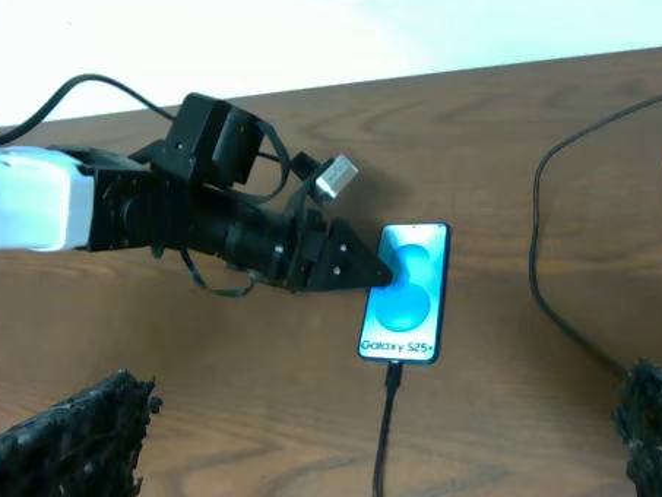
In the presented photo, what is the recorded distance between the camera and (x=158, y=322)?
568mm

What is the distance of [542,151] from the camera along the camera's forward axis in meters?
0.53

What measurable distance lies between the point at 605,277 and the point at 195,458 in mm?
415

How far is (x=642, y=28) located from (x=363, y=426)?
1.877 feet

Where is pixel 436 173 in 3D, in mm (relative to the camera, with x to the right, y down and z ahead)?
(128, -91, 565)

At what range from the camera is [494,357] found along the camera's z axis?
0.41 m

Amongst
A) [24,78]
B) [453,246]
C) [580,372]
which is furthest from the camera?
[24,78]

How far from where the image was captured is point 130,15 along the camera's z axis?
2.321 ft

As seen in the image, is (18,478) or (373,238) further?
(373,238)

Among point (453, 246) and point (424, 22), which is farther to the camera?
point (424, 22)

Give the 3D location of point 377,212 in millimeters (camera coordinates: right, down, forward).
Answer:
(56, -42, 558)

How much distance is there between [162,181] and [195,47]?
0.45m

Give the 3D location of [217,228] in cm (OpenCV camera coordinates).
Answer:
(-9.2, -1.6, 39.7)

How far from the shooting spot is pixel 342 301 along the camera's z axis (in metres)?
0.50

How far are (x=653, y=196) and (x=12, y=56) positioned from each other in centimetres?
96.9

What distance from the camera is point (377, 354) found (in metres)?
0.44

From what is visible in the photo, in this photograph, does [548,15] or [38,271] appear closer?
[548,15]

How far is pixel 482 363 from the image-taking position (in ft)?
1.35

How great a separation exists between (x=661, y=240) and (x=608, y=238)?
0.04m

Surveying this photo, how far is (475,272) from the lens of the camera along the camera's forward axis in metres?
0.47

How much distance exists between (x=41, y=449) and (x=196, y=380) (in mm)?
455

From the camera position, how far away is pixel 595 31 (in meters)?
0.56

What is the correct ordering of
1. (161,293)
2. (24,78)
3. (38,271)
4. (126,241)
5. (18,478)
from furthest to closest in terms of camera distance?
(24,78) → (38,271) → (161,293) → (126,241) → (18,478)
